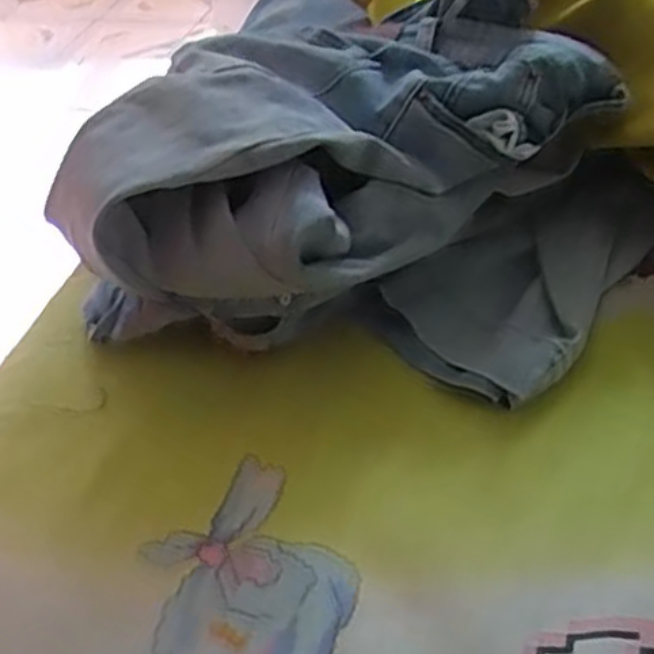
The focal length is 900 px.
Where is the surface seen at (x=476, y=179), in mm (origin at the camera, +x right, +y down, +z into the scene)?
(98, -96, 583)

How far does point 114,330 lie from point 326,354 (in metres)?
0.14

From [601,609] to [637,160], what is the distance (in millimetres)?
313

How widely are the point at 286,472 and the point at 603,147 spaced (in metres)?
0.31

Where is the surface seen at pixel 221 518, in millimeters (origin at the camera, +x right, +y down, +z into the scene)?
(-59, 107, 504)

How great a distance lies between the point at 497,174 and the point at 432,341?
0.382ft

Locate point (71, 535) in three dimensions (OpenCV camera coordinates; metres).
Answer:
(-0.139, 0.113, 0.490)

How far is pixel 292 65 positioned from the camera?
24.11 inches

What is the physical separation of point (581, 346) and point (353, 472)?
162 millimetres

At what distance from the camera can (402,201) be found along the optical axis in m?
0.58

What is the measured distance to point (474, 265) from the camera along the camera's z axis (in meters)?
0.65

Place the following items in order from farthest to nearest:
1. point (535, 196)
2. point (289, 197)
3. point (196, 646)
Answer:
point (535, 196), point (289, 197), point (196, 646)

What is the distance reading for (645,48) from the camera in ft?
2.00

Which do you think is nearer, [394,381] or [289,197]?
[289,197]

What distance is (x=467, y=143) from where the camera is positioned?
0.57m

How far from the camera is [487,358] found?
55.5cm

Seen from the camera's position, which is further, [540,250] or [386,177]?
[540,250]

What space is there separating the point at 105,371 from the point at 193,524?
13.7 cm

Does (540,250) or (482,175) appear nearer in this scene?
(482,175)

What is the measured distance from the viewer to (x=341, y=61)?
61.3cm

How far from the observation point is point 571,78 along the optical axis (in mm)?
573

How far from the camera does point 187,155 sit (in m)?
0.50

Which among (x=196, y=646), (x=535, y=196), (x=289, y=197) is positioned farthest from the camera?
(x=535, y=196)
